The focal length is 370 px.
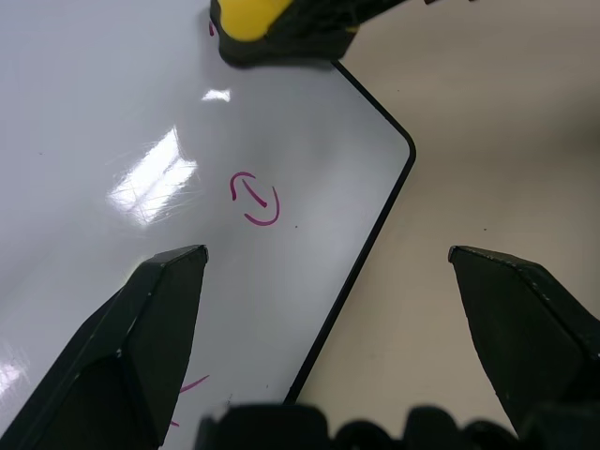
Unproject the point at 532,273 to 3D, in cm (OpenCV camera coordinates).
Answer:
(4.7, 1.0, 7.5)

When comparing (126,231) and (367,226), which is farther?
(367,226)

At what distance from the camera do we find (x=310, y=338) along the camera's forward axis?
167mm

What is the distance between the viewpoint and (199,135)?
163 millimetres

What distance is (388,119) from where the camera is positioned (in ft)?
0.741

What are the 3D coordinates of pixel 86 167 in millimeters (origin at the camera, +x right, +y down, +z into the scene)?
(-81, -22, 138)

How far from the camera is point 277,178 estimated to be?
17.8cm

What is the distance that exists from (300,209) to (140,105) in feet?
0.275

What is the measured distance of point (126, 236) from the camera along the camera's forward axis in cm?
13.9

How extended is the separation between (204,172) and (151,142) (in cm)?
2.5

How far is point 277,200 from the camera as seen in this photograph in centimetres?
17.5

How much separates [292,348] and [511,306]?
103mm

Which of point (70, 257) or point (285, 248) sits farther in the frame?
point (285, 248)

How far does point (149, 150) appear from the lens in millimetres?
151

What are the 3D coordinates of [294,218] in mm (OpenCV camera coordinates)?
(-3, -4, 178)

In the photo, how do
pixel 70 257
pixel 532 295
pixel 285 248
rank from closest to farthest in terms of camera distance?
pixel 532 295 → pixel 70 257 → pixel 285 248

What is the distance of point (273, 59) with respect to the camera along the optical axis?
189mm

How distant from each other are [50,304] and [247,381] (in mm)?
75

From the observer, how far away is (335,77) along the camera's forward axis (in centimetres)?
21.0

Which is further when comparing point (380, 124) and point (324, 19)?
point (380, 124)

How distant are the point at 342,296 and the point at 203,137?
9.9cm

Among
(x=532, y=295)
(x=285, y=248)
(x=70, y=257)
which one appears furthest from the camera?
(x=285, y=248)
